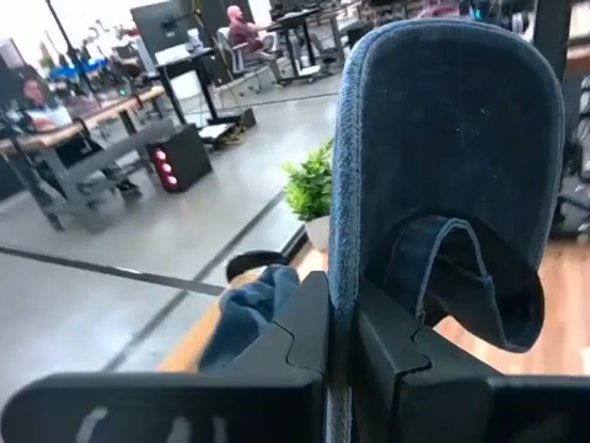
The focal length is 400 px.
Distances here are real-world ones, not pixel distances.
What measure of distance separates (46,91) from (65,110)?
0.30 m

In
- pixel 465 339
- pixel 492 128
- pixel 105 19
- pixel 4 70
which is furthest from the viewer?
pixel 105 19

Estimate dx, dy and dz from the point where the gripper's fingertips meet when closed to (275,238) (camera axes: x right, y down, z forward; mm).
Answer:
(-134, 85, 2432)

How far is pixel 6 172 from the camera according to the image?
4.24 metres

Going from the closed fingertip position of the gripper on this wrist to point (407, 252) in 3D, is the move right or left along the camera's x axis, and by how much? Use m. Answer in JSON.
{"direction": "right", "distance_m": 0.025}

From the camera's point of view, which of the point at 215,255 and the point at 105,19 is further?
the point at 105,19

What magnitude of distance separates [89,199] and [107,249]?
2.293 feet

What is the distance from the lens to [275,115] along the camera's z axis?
5.21 metres

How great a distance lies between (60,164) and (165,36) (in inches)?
72.35

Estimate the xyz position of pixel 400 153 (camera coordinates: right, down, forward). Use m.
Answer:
(0.038, -0.025, 0.145)

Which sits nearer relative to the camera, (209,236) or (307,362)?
(307,362)

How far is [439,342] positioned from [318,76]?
631.7 centimetres

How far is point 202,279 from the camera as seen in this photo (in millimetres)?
2318

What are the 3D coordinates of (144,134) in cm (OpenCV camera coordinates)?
(-136.1, -78.3, 363.1)

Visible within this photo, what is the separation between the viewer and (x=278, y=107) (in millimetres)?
5407

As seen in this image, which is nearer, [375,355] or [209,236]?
[375,355]

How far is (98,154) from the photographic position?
11.055ft

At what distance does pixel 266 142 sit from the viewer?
436.1 cm

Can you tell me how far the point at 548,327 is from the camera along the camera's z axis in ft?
1.43

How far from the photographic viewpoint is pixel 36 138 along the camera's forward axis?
2.98 meters

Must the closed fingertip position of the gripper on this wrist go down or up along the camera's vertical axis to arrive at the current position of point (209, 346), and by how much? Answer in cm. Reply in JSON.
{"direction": "down", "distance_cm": 10.8}

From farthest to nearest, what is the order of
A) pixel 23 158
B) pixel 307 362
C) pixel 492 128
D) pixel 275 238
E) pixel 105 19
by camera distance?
pixel 105 19, pixel 23 158, pixel 275 238, pixel 492 128, pixel 307 362

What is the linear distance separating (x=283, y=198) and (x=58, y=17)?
308.2cm

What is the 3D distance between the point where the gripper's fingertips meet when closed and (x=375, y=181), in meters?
0.05

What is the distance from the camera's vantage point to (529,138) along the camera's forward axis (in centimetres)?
14.7

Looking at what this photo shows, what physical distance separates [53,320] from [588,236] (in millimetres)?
2600

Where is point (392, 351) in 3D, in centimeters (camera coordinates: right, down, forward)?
(1.6, 2.1, 6.4)
